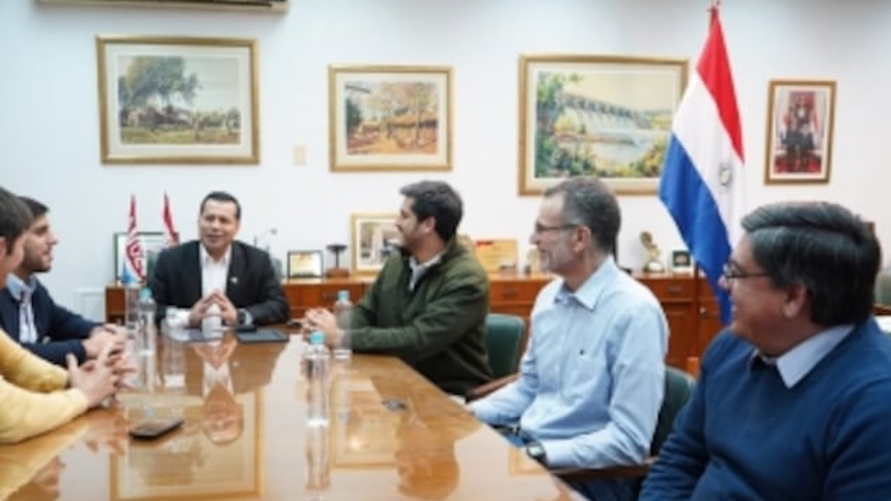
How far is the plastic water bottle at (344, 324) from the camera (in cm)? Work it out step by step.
Edge pixels: (343, 290), (341, 359)
Physical size ≈ 26.5 cm
Apparent size = sqrt((343 - 341)^2 + (359 - 290)^2) = 69 px
Focal length ≈ 850 px
Depth = focal length * physical size / apparent size = 850 * 26.5 / 69 = 326.4 cm
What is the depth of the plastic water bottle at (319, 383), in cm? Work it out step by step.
Edge pixels: (317, 330), (318, 426)
Physical size ≈ 26.4 cm
Apparent size = sqrt((318 - 317)^2 + (426 - 330)^2) = 96 px
Depth = focal length * physical size / apparent size = 850 * 26.4 / 96 = 233.8 cm
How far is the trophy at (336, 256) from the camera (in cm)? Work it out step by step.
Edge pixels: (337, 242), (337, 277)
Physical size ≈ 23.0 cm
Apparent size = 277 - 242 = 35 px
Depth = focal length * physical size / apparent size = 850 * 23.0 / 35 = 558.6 cm
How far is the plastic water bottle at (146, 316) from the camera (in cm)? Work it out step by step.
Edge pixels: (144, 286), (147, 354)
Physical size ≈ 25.6 cm
Apparent size = sqrt((147 - 144)^2 + (354 - 286)^2) = 68 px
Depth = focal length * physical size / apparent size = 850 * 25.6 / 68 = 320.0 cm
